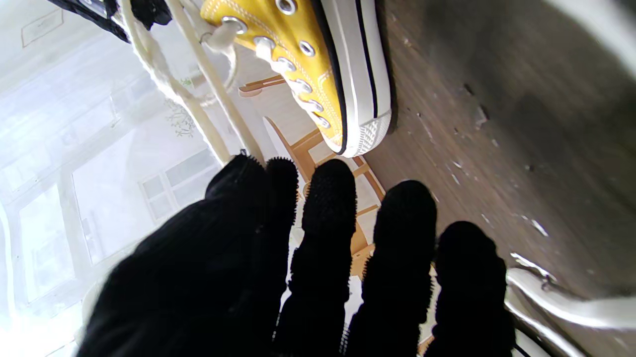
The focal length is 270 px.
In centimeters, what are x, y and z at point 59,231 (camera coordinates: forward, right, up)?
(50.4, -46.7, -7.3)

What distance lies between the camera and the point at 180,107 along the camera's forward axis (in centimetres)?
52.2

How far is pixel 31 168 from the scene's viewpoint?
0.546 metres

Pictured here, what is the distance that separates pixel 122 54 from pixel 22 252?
1.464 ft

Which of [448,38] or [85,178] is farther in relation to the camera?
[85,178]

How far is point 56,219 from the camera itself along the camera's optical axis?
0.510 m

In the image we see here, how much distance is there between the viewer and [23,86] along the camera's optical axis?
59.4 cm

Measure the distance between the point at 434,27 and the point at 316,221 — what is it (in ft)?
0.260

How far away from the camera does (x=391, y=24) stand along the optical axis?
4.63 inches

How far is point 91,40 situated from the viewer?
602mm

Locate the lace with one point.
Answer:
(192, 106)

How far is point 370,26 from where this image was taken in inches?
4.97

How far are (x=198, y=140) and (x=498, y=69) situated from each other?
50.1 centimetres

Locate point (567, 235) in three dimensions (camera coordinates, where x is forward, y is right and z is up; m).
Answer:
(0.085, 0.082, -0.014)

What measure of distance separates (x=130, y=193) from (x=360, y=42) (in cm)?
51.4

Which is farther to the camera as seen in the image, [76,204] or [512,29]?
[76,204]

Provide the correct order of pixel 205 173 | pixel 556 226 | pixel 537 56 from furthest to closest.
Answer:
1. pixel 205 173
2. pixel 556 226
3. pixel 537 56

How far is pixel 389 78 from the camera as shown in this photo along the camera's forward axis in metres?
0.156
